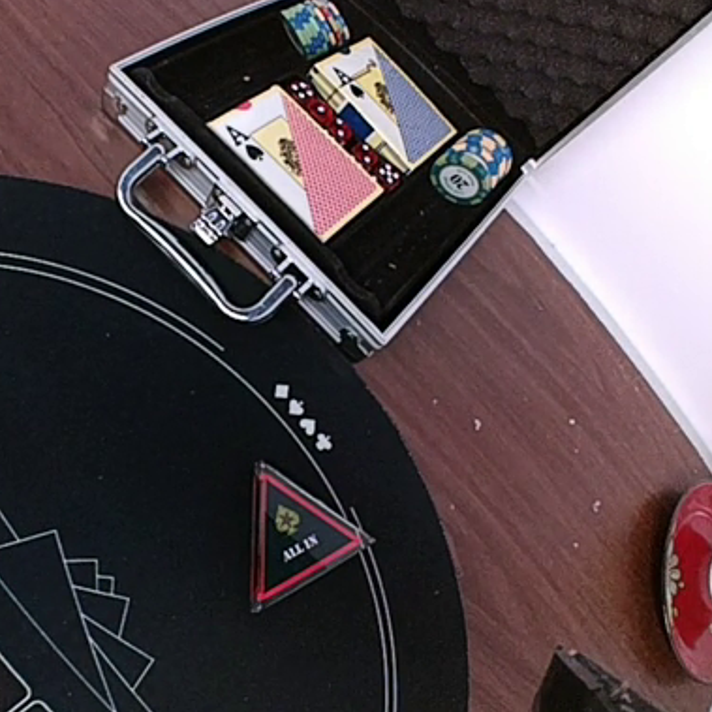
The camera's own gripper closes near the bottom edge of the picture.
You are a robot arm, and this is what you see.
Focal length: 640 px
Q: Where's the silver case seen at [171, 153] relative to the claw, left or right?
A: left
Q: is it lined up with the triangular all-in marker within 0.049 metres or not
Return a boolean.
A: false
Q: Does the hand have to go higher or lower in its camera image to point at the silver case?
A: up
